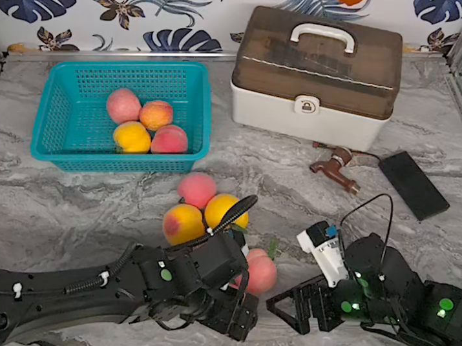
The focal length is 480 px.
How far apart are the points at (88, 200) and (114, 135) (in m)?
0.143
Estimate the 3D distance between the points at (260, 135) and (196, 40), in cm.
32.7
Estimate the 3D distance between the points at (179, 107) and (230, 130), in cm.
12.9
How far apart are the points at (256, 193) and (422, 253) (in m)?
0.331
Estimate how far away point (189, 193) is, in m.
0.931
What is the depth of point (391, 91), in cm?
91.6
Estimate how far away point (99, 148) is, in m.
1.064
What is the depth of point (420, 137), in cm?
108.3
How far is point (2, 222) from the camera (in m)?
0.955
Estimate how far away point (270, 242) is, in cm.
92.1
